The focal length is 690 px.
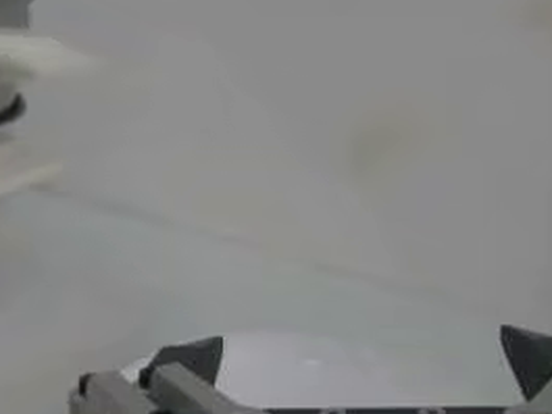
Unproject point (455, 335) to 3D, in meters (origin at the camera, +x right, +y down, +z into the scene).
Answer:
(0.171, 0.122, 0.642)

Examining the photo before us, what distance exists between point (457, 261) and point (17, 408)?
0.475m

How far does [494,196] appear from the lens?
709 millimetres

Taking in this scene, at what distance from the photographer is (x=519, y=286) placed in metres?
0.730

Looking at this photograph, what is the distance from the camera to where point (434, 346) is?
0.612 metres

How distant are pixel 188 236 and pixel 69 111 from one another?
0.178 m

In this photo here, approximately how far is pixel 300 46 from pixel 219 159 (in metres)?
0.143

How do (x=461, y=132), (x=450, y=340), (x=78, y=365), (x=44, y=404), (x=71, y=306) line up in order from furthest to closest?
1. (x=461, y=132)
2. (x=450, y=340)
3. (x=71, y=306)
4. (x=78, y=365)
5. (x=44, y=404)

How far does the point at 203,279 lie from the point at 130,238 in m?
0.096

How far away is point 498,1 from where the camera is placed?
0.661 metres

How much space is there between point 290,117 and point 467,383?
1.043 feet

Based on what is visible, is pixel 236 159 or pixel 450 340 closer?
pixel 450 340

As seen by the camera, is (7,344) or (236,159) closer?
(7,344)

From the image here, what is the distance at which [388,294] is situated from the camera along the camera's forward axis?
0.700 m

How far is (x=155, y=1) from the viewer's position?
70.1 centimetres

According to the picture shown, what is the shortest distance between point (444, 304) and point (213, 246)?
0.815ft

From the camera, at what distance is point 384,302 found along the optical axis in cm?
67.9

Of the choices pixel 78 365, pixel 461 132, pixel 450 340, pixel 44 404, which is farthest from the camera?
pixel 461 132

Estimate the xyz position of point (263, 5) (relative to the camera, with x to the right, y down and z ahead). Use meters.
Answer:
(-0.011, -0.203, 0.686)

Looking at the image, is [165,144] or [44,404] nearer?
[44,404]

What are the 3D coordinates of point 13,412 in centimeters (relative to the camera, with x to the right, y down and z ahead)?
(-14.5, 11.5, 39.9)

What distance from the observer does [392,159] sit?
2.322 feet

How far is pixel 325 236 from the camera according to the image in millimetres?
731
